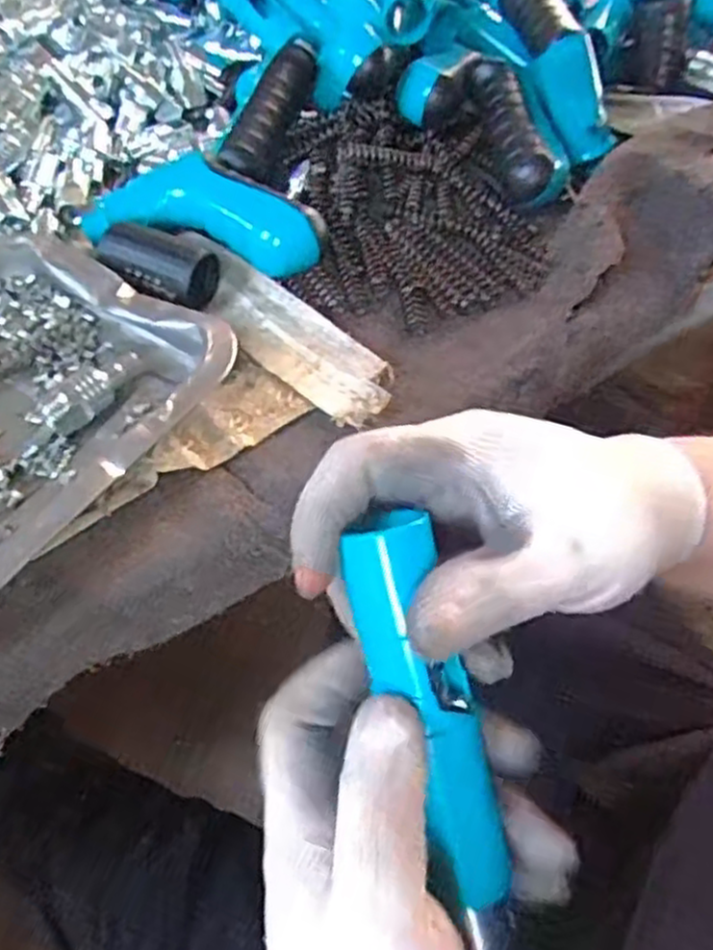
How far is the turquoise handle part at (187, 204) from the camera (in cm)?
42.6
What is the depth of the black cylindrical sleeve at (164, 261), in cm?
40.2
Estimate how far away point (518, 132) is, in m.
0.452
